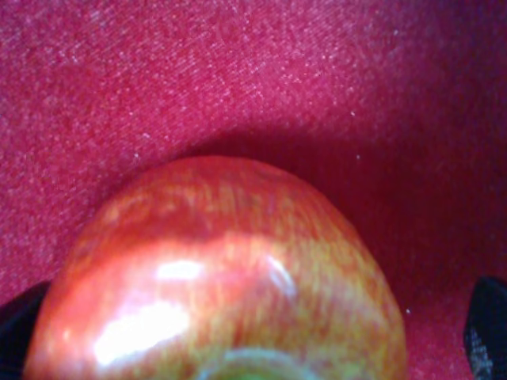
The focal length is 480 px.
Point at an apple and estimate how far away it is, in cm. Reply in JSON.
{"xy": [222, 269], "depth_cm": 7.5}
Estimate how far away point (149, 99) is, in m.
0.129
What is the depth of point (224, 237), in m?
0.077
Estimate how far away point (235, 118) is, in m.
0.132
